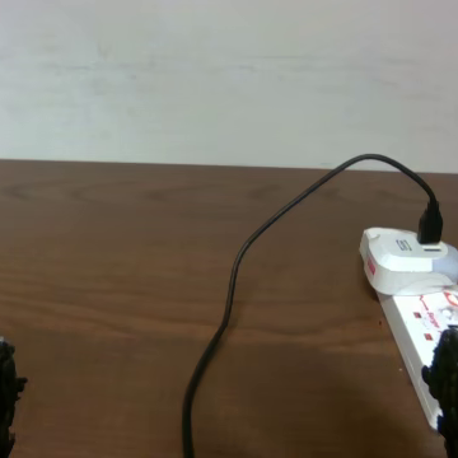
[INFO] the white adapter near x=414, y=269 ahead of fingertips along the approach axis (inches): 8.0
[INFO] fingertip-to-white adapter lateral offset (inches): 6.0 to the right
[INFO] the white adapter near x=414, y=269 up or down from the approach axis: down
